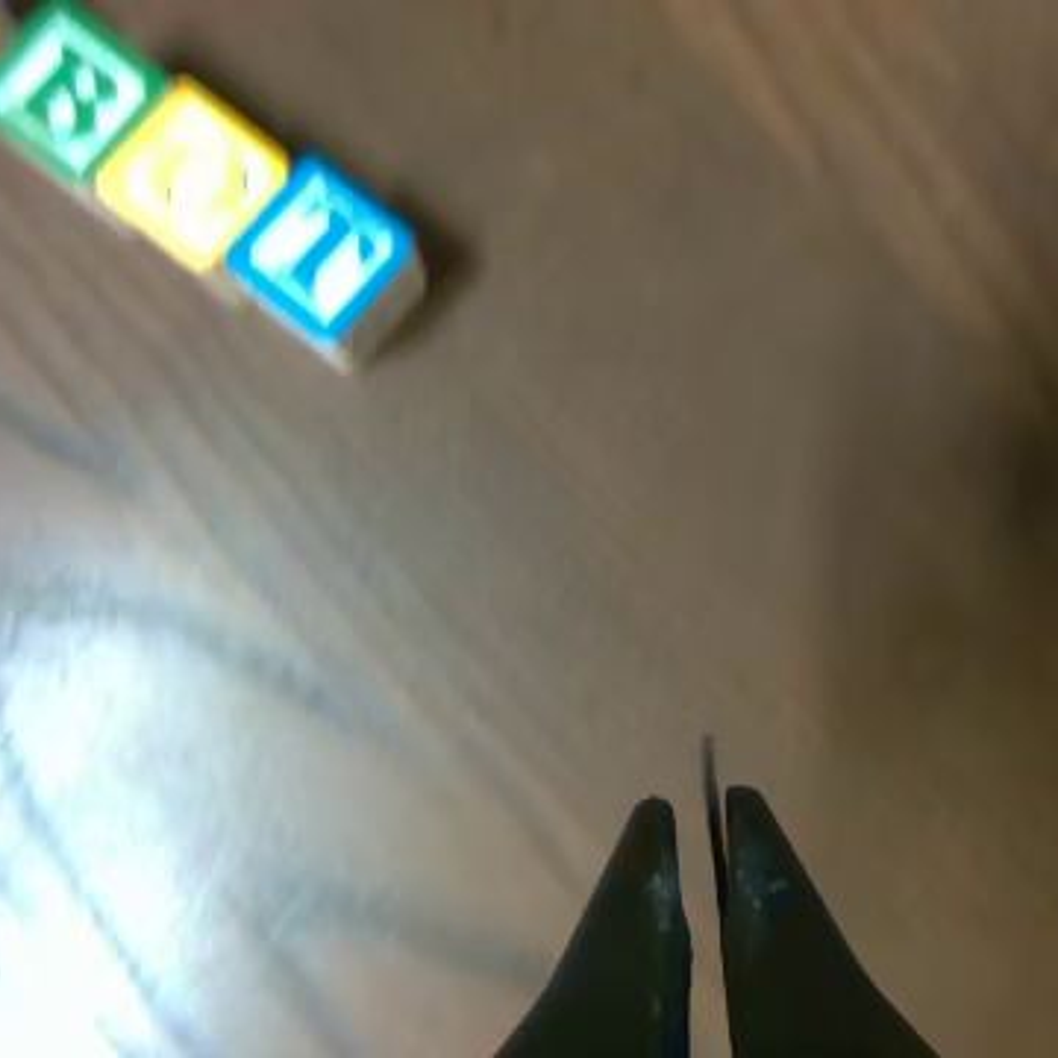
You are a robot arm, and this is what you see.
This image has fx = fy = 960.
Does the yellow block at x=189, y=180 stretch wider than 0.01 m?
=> yep
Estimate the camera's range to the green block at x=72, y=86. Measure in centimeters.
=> 19.9 cm
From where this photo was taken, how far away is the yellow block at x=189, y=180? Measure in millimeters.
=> 201 mm
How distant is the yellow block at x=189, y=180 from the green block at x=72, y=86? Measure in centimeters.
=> 3.1 cm
